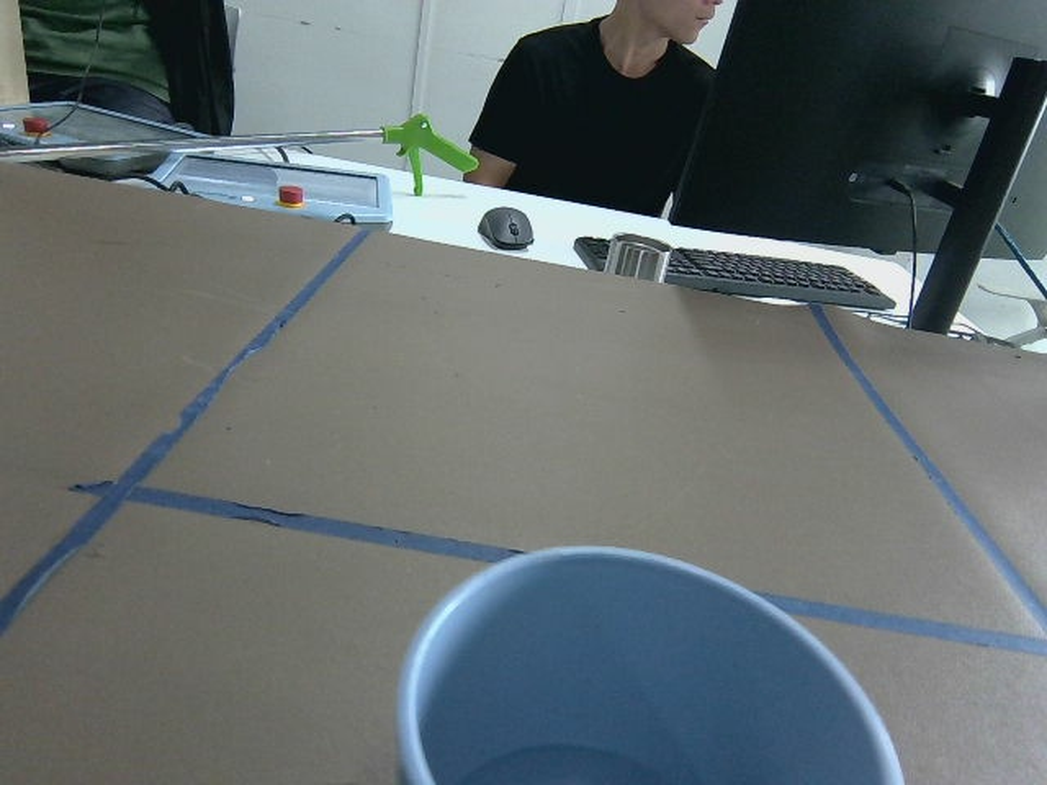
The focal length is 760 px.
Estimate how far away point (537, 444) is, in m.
0.395
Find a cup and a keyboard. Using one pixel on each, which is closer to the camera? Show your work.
Cup: pixel (633, 257), depth ≈ 69.4 cm
Keyboard: pixel (696, 269), depth ≈ 101.5 cm
Compare the depths: 69.4 < 101.5
Closer: cup
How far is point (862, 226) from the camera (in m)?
0.763
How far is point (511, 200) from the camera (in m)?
1.265
